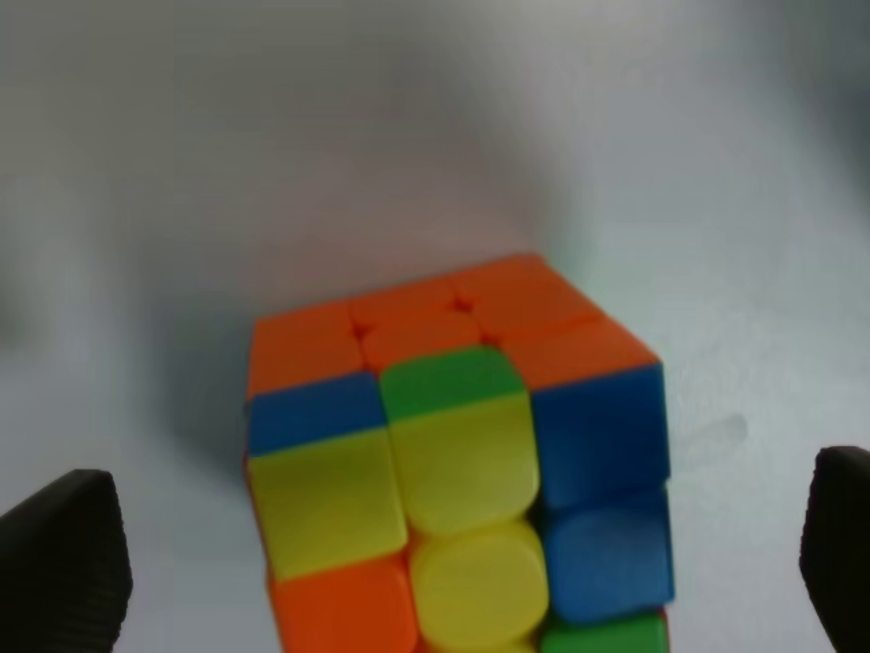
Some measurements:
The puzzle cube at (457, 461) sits 1.6 centimetres from the gripper's fingertips.
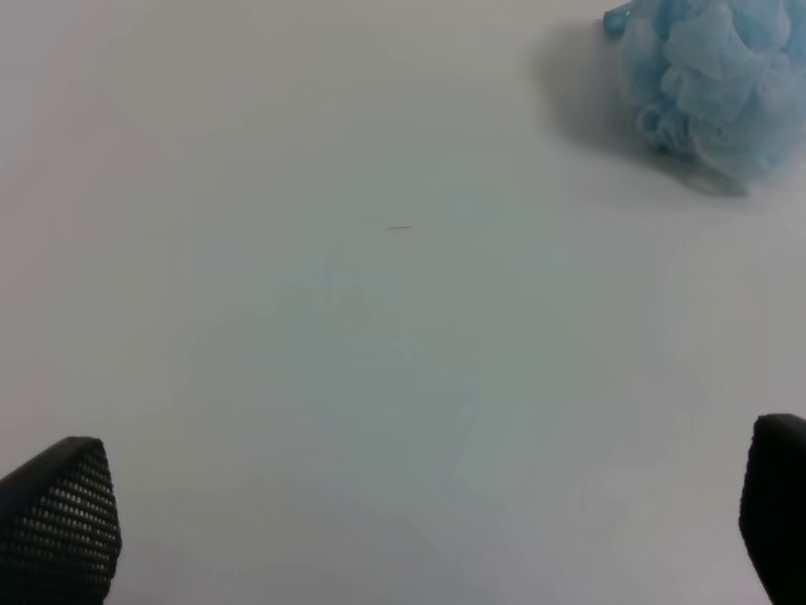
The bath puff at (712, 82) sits 37.1 centimetres from the gripper's fingertips.
